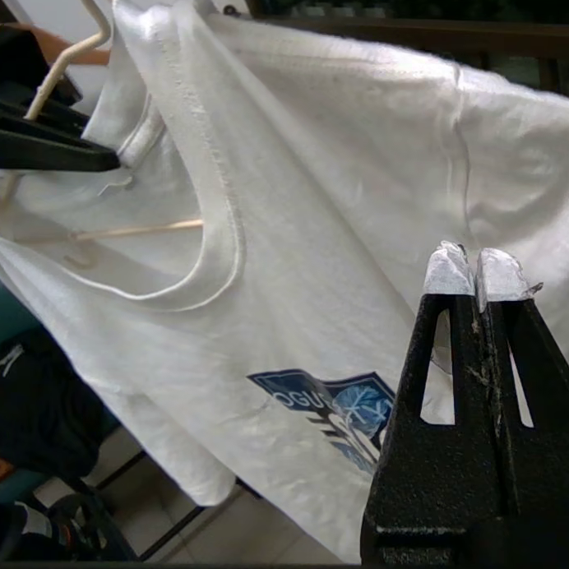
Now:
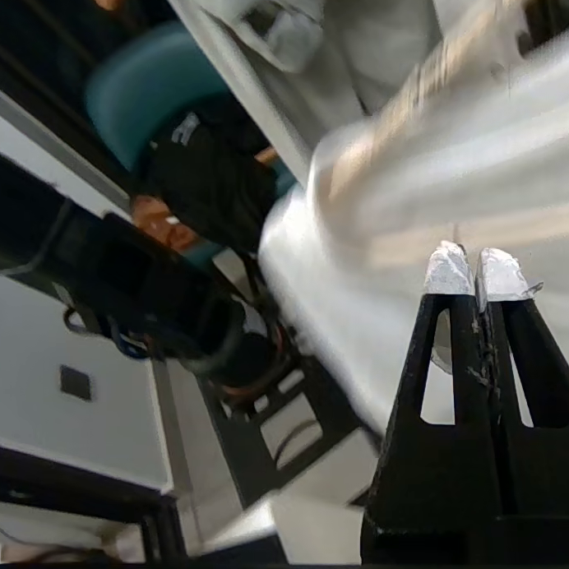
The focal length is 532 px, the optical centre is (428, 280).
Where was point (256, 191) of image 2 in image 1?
[85, 411]
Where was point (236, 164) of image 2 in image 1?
[61, 389]
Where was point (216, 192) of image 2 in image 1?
[36, 417]
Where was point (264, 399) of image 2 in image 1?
out of view
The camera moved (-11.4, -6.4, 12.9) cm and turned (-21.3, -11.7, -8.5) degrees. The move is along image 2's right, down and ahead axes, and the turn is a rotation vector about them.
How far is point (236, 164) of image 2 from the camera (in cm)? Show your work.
Same point in image 1: (61, 389)
Lens distortion: too large to triangulate
Depth by eye ~ 85.1 cm
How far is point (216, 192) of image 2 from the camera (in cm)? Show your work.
Same point in image 1: (36, 417)
Lens distortion: too large to triangulate
Depth by eye ~ 83.2 cm
